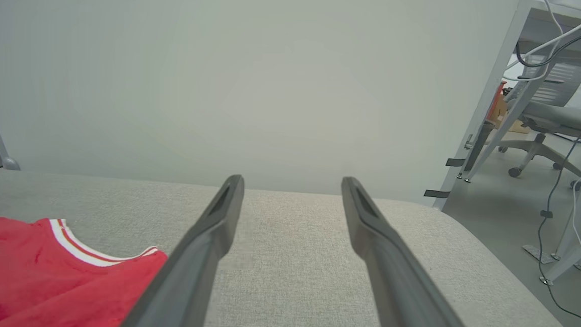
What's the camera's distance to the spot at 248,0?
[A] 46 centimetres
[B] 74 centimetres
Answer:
A
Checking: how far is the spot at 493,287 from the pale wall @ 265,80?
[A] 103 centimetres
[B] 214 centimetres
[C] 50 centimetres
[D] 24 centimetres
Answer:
C
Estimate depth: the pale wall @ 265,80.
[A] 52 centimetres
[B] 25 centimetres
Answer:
A
